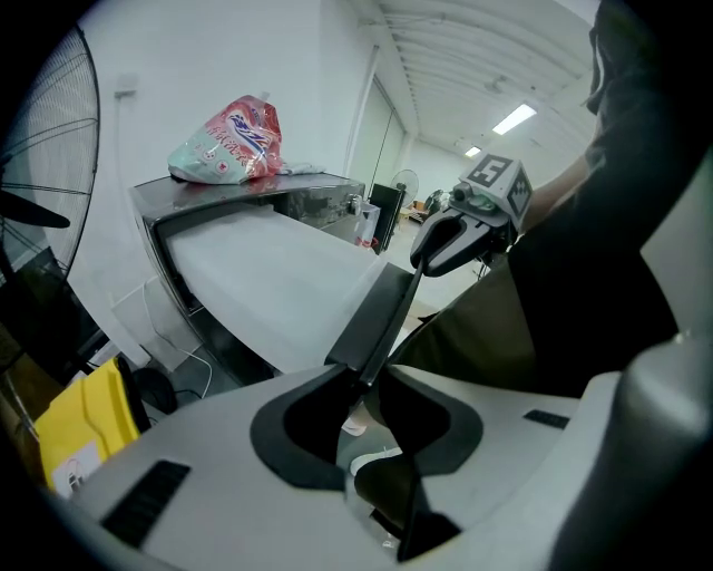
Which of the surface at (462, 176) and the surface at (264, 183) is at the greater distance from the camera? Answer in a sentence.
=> Measured from the camera, the farther of the surface at (462, 176) and the surface at (264, 183) is the surface at (264, 183).
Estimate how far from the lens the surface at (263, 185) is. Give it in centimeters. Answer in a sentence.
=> The surface at (263, 185) has a depth from the camera of 25.5cm.
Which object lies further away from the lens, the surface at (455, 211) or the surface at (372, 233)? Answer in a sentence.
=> Of the two, the surface at (455, 211) and the surface at (372, 233), the farther is the surface at (372, 233).
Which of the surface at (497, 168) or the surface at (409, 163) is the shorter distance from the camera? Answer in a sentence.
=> In this photo, of the surface at (497, 168) and the surface at (409, 163), the one closer to the camera is the surface at (497, 168).
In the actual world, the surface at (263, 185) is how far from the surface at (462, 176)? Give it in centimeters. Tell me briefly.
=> Straight-line distance, the surface at (263, 185) to the surface at (462, 176): 33.1cm.
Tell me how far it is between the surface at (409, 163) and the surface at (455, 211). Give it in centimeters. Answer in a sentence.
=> A string stretched from the surface at (409, 163) to the surface at (455, 211) would measure 570.7cm.
